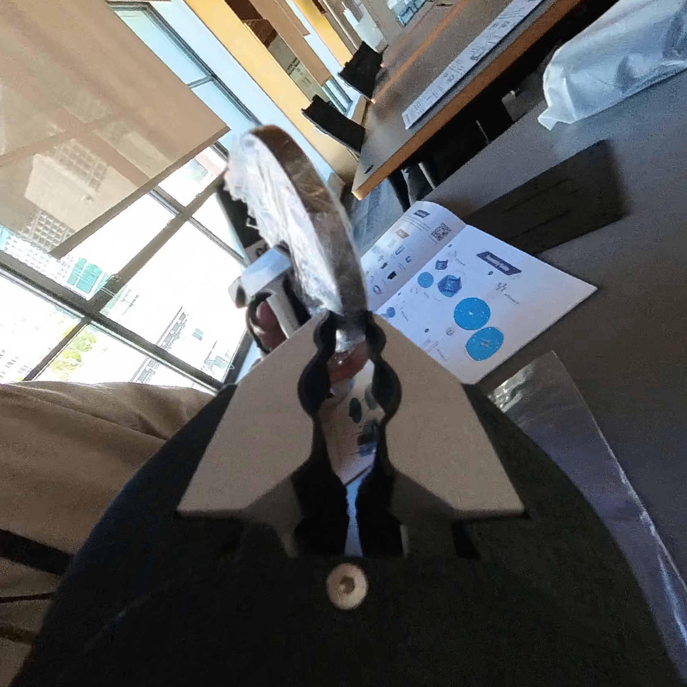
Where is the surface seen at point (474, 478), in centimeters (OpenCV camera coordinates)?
(2.7, 2.8, 6.8)

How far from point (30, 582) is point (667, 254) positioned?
52.4cm

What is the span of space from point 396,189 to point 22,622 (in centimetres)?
150.0

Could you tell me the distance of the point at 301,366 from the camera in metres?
0.10

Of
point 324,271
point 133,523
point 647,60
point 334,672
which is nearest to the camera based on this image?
point 334,672

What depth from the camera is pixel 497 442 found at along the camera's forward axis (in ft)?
0.25

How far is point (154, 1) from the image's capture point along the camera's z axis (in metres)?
3.63

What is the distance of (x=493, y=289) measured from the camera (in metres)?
0.32

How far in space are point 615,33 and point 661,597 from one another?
46.1 centimetres

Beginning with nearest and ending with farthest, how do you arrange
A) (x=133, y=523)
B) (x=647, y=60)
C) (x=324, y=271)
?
(x=133, y=523), (x=324, y=271), (x=647, y=60)

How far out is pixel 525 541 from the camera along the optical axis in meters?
0.06

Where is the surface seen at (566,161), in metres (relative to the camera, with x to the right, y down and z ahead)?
(0.236, -0.191, 0.355)

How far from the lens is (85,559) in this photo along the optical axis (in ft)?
0.19

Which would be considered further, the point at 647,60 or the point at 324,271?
the point at 647,60

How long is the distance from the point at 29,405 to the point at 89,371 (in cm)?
171.9

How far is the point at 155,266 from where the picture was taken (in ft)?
7.59

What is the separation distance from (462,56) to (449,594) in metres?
1.30

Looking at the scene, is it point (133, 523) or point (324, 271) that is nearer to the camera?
point (133, 523)

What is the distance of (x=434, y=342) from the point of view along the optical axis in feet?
1.12

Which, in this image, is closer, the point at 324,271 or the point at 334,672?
the point at 334,672

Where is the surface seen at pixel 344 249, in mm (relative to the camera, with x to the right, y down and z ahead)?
(1, -31, 112)

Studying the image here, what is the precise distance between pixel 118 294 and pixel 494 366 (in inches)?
90.02

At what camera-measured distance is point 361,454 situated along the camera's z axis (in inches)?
12.70
